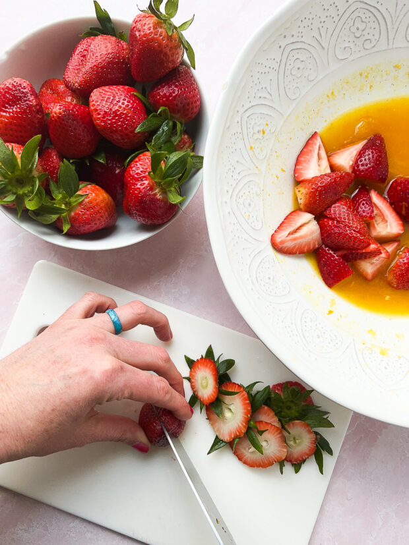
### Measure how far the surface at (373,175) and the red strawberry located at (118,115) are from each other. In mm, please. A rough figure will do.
188 mm.

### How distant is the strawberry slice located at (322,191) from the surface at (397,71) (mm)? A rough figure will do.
110 mm.

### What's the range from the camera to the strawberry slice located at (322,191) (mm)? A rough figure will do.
508 mm.

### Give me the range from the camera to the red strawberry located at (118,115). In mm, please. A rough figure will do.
478 mm.

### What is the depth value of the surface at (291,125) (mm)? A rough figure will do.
518 mm.

